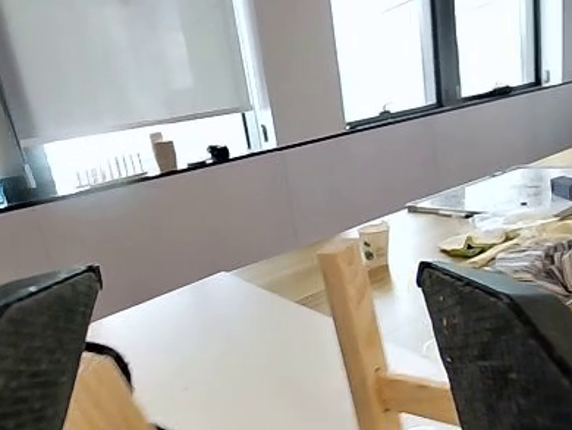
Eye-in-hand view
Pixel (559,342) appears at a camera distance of 63 millimeters.
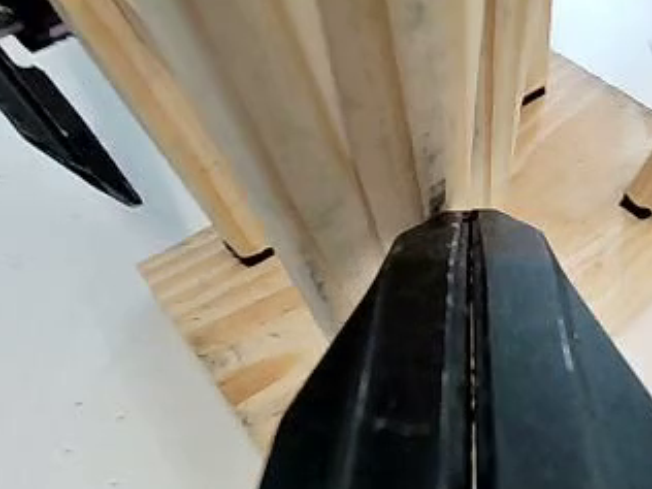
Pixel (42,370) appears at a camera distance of 276 millimeters.
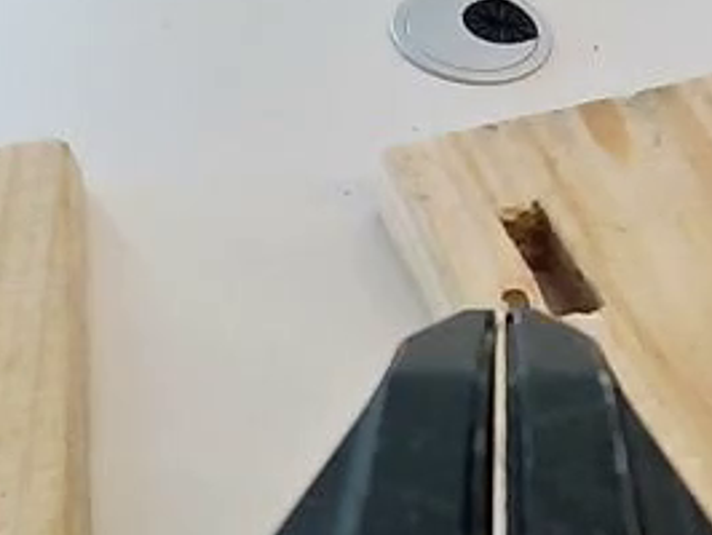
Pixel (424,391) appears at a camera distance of 76 millimeters.
